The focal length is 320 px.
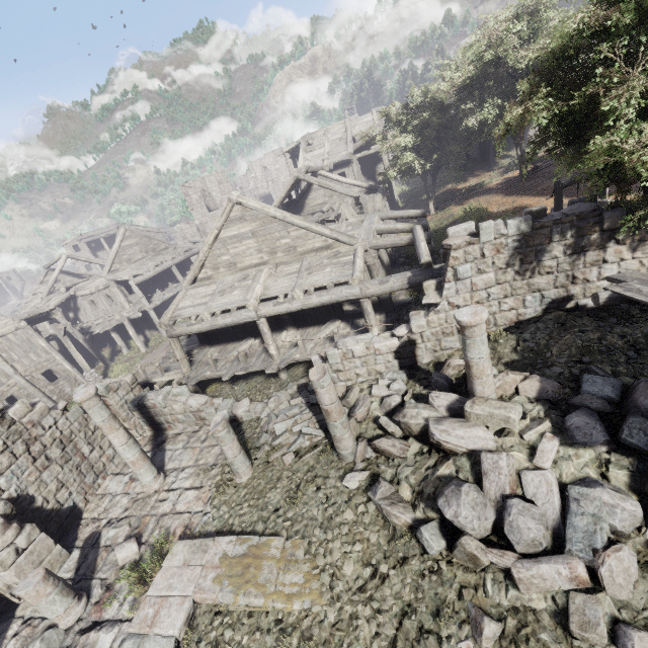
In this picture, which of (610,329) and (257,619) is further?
(610,329)

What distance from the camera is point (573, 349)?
7.52 meters

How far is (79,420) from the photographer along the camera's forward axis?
37.1 feet

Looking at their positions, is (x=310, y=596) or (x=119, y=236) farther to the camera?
(x=119, y=236)

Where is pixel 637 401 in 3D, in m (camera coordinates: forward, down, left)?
(5.95, 1.42, -5.76)

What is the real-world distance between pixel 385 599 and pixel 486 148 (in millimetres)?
36011

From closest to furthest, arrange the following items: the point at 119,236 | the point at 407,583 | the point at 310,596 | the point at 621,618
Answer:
the point at 621,618, the point at 407,583, the point at 310,596, the point at 119,236

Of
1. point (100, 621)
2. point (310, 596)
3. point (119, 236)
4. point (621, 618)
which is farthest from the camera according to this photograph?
point (119, 236)

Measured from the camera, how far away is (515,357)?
8117 mm

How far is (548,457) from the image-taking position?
580cm

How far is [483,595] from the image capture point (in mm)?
5219

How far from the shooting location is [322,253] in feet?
44.1

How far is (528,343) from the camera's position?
8180 mm

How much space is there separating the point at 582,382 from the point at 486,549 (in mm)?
3915

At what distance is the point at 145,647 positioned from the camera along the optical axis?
6.35 metres

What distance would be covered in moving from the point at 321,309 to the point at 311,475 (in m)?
7.58

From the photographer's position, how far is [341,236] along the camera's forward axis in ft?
42.5

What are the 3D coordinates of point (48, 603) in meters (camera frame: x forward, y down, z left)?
(7.26, 6.27, 6.18)

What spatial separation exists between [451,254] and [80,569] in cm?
1312

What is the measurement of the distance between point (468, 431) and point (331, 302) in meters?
6.57

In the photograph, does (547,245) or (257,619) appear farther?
(547,245)

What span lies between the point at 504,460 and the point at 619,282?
454 cm

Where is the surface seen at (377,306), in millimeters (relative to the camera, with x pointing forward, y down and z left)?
(13953, -763, -2289)
